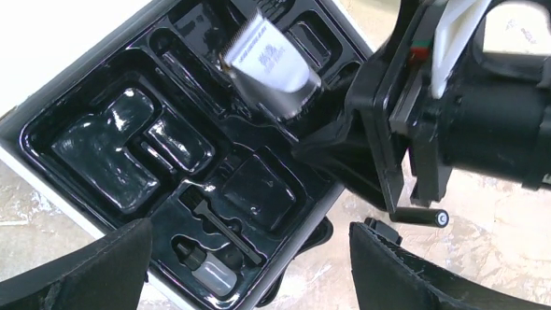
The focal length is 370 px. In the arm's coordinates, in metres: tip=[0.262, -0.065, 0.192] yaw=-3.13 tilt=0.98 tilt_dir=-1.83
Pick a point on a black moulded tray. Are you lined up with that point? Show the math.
Black moulded tray: pixel (146, 122)
Going straight down, the gripper lands at: (189, 213)
Offset right in the image ≈ -0.030 m
Offset up in the image ≈ 0.072 m
Image right, in the arm's axes = (cos(yaw), sin(yaw)) = (cos(-3.13), sin(-3.13)) = (-1.000, -0.012)
Image up, in the arm's axes = (-sin(yaw), cos(yaw)) = (0.012, -1.000)
Move = offset right × image right + offset up × image up = -0.030 × (-1.000, -0.012) + 0.072 × (0.012, -1.000) = (0.031, -0.072) m
Target = tip + move = (0.262, -0.065) + (0.031, -0.072) = (0.293, -0.137) m
Distance to move = √(0.031² + (-0.072)²) = 0.078 m
Lined up (within 0.02 m)? 0.078 ≥ 0.02, so no
